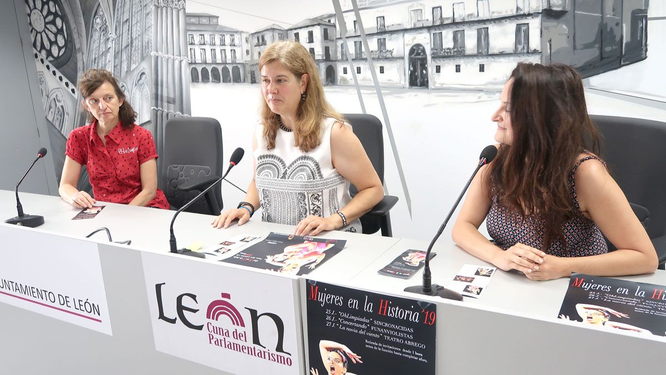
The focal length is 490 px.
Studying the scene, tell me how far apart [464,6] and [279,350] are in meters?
2.24

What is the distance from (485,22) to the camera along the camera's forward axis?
2.58m

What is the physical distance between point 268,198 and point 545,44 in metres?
1.63

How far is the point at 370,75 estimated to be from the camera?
2998 millimetres

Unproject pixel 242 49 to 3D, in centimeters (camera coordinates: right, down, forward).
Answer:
(-63, -96, 338)

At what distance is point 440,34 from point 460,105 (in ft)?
1.35

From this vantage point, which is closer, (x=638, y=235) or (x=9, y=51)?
(x=638, y=235)

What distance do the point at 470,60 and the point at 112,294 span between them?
2186mm

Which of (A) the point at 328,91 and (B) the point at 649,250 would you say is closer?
(B) the point at 649,250

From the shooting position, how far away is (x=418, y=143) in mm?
2955

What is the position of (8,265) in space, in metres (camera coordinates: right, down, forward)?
(-0.91, 0.22, 1.37)

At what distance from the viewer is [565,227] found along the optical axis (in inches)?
53.9

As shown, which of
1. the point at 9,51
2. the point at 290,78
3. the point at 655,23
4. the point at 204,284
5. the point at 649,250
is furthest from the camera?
the point at 9,51

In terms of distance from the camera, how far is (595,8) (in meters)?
2.34

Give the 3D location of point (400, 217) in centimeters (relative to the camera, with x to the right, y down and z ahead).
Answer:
(44, 19, 315)

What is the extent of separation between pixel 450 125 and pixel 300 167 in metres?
1.31

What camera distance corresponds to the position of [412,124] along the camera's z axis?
2.94 metres

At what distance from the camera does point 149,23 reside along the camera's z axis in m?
3.62

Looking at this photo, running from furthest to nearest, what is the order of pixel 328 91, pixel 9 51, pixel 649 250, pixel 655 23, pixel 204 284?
pixel 9 51
pixel 328 91
pixel 655 23
pixel 649 250
pixel 204 284

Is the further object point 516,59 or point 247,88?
point 247,88

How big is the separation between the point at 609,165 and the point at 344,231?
3.05 feet

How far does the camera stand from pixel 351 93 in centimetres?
309

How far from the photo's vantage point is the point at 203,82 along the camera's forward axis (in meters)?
3.58
